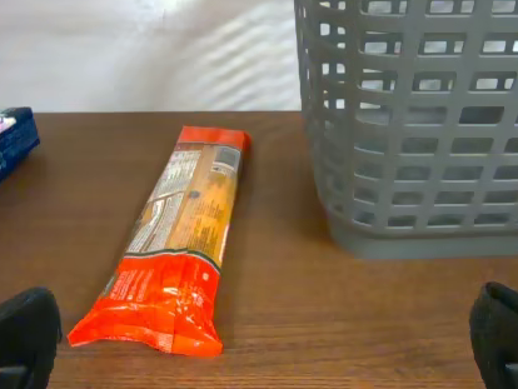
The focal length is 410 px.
Q1. Compute the distance along the gripper's forward axis from the finger tips to the orange packet.
A1. 4.9 inches

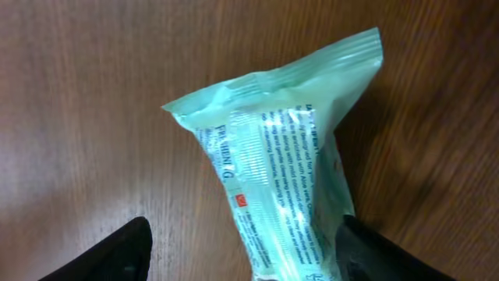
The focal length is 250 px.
Q2. Compute the distance along the gripper's forward axis from the finger tips to the teal packet.
A2. 0.4 inches

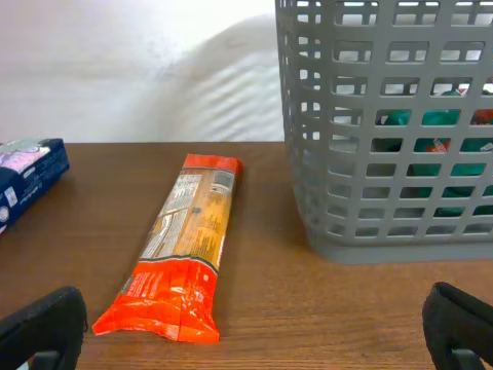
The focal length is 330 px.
Q3. Compute the distance along the gripper's forward axis from the finger tips to the orange packet.
A3. 4.9 inches

